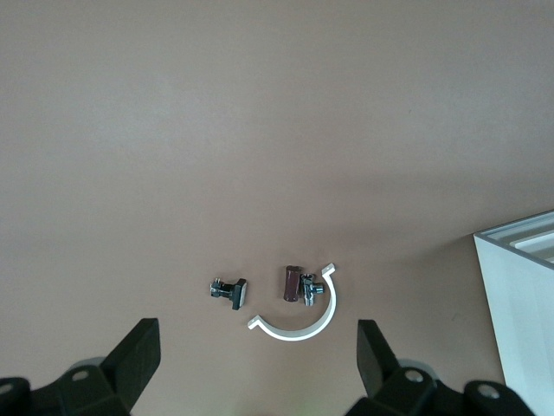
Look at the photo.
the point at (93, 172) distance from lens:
60cm.
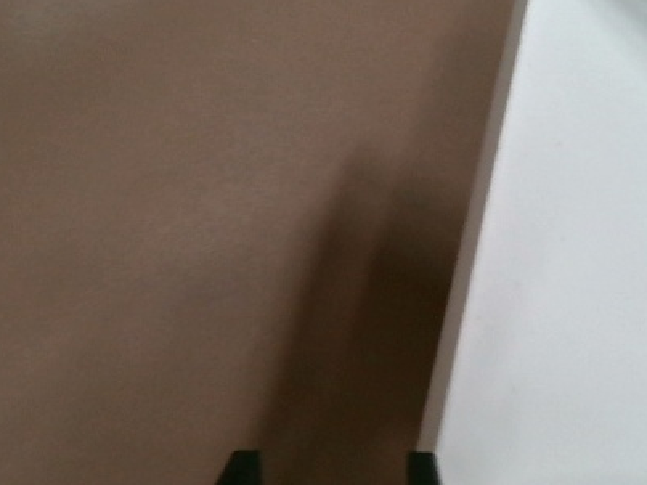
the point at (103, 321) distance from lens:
29cm.
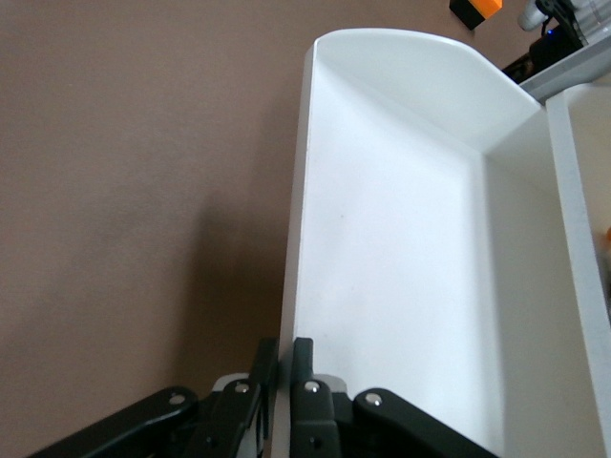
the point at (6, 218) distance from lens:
24cm.
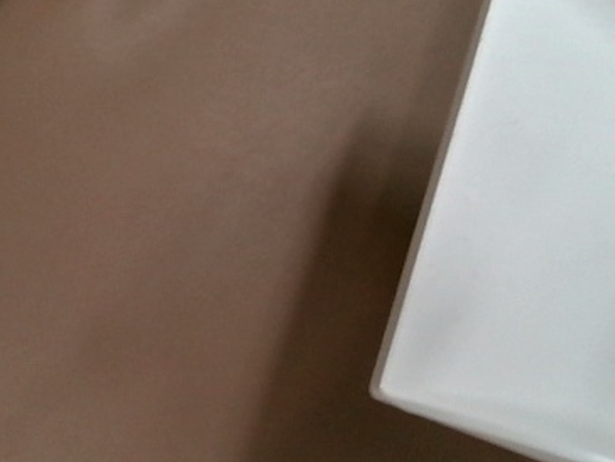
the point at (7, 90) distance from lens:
40cm.
